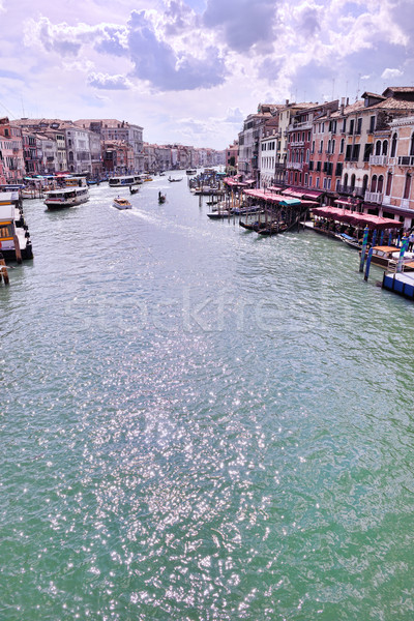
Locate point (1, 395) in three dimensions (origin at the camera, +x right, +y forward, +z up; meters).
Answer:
(-7.17, 15.55, -2.98)

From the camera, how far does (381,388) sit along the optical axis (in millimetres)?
16188

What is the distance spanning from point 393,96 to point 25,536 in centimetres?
4437

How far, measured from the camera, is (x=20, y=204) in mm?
58906

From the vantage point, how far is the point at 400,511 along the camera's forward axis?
10922mm

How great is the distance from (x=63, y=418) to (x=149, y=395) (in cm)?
294

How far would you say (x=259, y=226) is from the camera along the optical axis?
156 ft

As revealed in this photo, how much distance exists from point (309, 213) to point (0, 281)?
3460 cm

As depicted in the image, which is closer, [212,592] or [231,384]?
[212,592]

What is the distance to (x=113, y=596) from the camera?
28.9ft

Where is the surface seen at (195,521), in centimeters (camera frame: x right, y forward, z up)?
(-28, 1059, -501)

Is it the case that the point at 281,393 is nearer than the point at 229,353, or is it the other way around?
the point at 281,393

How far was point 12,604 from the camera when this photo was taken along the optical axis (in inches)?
342

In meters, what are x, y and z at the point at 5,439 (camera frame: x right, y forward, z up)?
(-6.03, 13.34, -3.86)

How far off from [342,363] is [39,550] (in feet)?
41.3

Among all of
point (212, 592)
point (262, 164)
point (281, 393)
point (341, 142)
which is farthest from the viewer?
point (262, 164)

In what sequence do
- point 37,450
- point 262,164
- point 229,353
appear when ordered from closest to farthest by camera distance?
point 37,450 → point 229,353 → point 262,164

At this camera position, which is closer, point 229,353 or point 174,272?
point 229,353

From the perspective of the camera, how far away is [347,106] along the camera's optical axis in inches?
1875

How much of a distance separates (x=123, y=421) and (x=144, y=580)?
220 inches

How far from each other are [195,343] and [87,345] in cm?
468

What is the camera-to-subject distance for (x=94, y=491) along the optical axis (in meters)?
11.4

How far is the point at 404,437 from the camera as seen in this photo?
13656 mm
